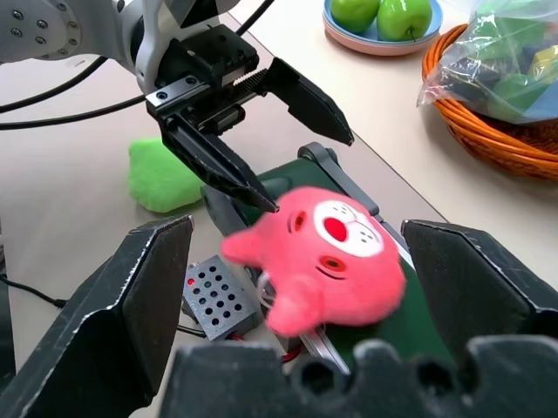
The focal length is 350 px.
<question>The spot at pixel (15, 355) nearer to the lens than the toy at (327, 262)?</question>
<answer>No.</answer>
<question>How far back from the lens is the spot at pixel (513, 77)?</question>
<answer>33.1 centimetres.</answer>
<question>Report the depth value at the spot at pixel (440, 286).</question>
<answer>8.2 centimetres.</answer>
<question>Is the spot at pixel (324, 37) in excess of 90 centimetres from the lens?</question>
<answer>No.</answer>
